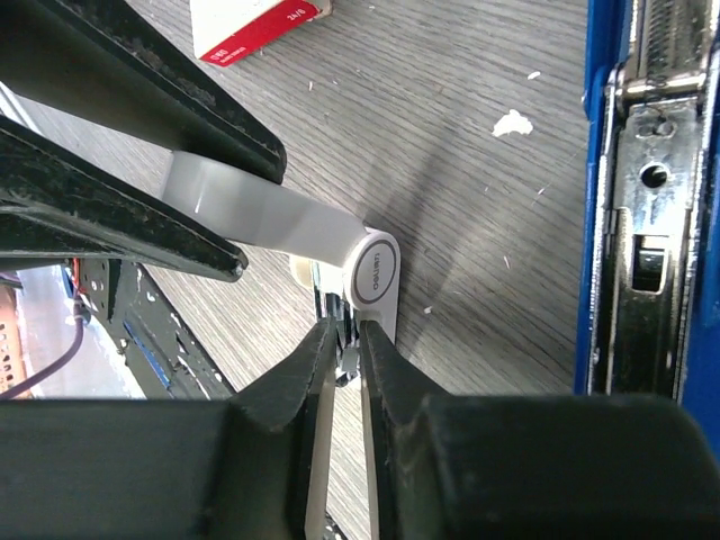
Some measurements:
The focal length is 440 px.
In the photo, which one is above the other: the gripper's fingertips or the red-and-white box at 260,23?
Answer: The red-and-white box at 260,23
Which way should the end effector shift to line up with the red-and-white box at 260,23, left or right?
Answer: Left
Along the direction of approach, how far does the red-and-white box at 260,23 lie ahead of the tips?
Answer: 8.9 cm
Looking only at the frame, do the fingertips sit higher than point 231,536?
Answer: Yes
